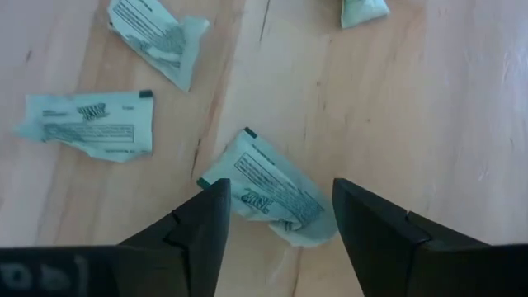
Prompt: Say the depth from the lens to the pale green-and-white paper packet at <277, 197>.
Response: 11.6 cm

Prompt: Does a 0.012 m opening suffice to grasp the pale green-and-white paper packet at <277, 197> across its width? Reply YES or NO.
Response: NO

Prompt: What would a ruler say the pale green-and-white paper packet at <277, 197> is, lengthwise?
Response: 5.9 cm

